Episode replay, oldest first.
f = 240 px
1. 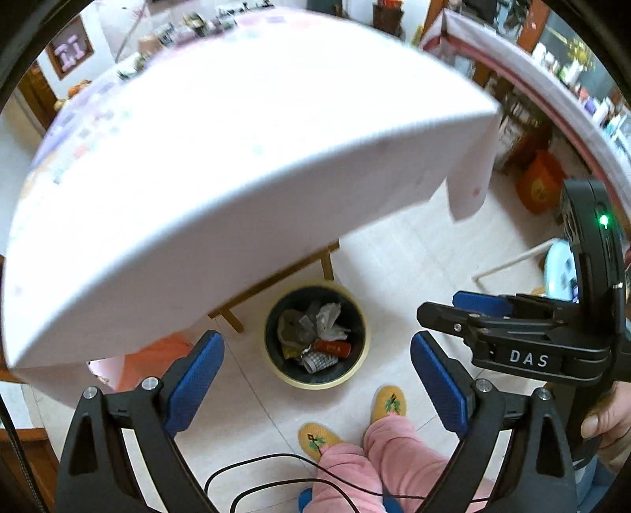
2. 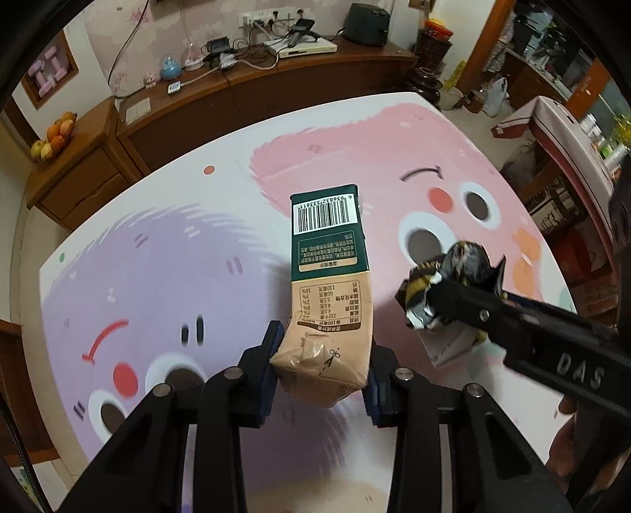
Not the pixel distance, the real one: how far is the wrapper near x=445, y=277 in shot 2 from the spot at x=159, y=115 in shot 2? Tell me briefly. That's roughly 109.2 centimeters.
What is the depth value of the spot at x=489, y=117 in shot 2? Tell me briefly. About 147.5 centimeters.
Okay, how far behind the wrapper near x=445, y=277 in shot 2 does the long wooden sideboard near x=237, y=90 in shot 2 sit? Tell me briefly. That's about 67.5 centimeters.
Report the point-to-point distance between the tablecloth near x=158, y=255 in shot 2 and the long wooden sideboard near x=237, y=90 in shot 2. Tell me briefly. About 97.8 centimeters apart.
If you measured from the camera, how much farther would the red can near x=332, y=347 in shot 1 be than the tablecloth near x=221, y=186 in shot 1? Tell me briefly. It's 45.2 centimeters deeper.
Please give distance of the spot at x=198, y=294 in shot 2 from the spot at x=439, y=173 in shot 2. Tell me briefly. About 28.9 centimeters, straight-line.
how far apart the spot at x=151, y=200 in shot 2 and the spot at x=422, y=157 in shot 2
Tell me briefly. They're about 31.7 centimeters apart.
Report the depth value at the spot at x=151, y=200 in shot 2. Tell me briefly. That's 21.1 centimeters.
